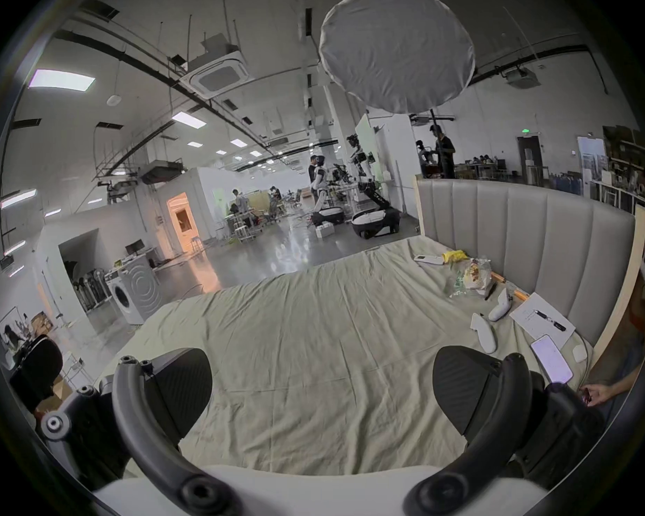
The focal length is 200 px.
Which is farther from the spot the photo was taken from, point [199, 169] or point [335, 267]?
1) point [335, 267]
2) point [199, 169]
2
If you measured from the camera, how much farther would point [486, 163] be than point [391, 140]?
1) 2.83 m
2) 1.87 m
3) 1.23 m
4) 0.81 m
1
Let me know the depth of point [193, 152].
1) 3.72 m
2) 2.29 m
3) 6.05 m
3
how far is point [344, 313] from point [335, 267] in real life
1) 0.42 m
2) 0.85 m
1
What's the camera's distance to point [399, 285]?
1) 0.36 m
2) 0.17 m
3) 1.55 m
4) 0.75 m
4
